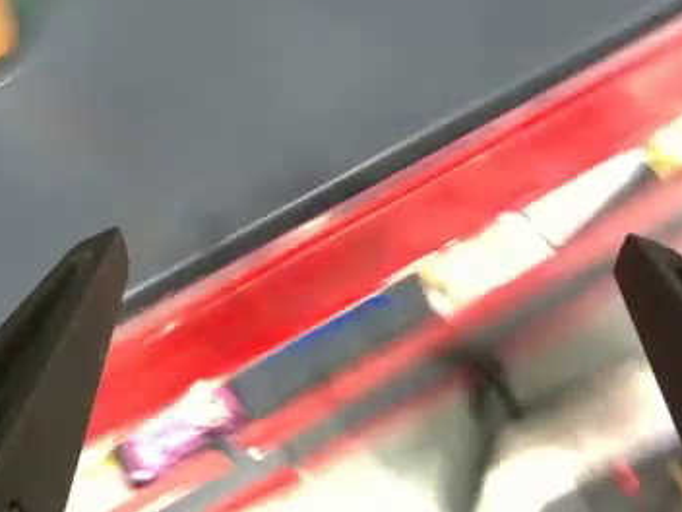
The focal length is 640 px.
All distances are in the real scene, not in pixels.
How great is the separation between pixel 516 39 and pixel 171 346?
5.87 inches

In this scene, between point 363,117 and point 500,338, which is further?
point 500,338

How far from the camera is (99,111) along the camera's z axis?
0.706 feet

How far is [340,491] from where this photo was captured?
3.192 ft

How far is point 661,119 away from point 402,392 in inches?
31.42

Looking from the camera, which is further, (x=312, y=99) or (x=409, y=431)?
(x=409, y=431)

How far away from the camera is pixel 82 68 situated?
0.221m

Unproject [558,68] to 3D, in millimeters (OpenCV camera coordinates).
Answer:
(70, -60, 209)

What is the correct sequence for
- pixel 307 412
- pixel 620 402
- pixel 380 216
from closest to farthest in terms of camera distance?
1. pixel 380 216
2. pixel 307 412
3. pixel 620 402

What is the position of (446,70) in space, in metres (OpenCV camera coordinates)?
(0.034, -0.060, 0.211)

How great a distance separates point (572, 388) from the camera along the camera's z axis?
100.0cm

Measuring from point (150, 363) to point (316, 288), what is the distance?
5.8 cm

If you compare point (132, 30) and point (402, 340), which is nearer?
point (132, 30)

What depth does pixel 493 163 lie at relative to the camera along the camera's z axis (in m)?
0.208

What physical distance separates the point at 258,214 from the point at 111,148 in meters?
0.056

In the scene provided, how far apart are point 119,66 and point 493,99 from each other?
0.414 ft

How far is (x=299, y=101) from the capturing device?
21.1 cm

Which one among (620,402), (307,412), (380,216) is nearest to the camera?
(380,216)

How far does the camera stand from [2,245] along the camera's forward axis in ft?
0.665

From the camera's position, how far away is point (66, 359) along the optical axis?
0.310 feet

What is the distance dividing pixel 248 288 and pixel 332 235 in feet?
0.101

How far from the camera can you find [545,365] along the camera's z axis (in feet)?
3.317

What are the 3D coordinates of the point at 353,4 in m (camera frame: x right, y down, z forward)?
(0.004, -0.085, 0.221)
